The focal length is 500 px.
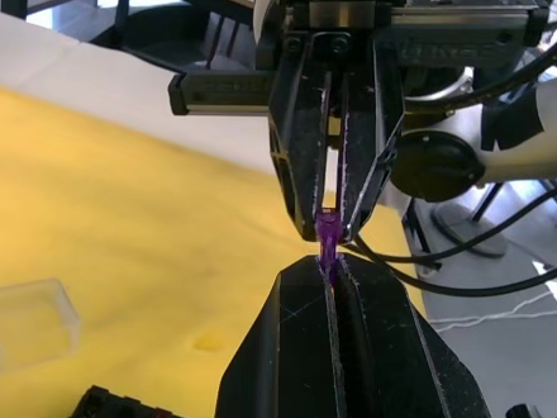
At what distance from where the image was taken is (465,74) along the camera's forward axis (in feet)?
0.85

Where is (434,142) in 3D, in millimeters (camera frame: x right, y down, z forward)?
(97, -41, 312)

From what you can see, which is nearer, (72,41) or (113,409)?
(113,409)

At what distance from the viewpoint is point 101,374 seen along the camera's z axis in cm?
25.6

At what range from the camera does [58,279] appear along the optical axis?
0.967ft

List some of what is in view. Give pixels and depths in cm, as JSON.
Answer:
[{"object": "purple fuse", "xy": [328, 233], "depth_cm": 9.8}]

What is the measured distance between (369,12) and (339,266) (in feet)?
0.30

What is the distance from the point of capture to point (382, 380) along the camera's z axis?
6.2 cm

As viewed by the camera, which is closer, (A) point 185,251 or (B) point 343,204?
(B) point 343,204

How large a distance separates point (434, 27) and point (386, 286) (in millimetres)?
90

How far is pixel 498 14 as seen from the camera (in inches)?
5.66

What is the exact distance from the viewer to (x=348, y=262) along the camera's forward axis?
0.292 ft

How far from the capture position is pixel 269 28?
0.557ft

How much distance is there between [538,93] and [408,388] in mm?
304

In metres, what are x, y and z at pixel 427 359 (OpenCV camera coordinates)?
(0.020, 0.020, 0.065)

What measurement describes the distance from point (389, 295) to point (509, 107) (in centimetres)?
28.6

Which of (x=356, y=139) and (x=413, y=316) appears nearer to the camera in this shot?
(x=413, y=316)

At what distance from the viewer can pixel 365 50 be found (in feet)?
0.48
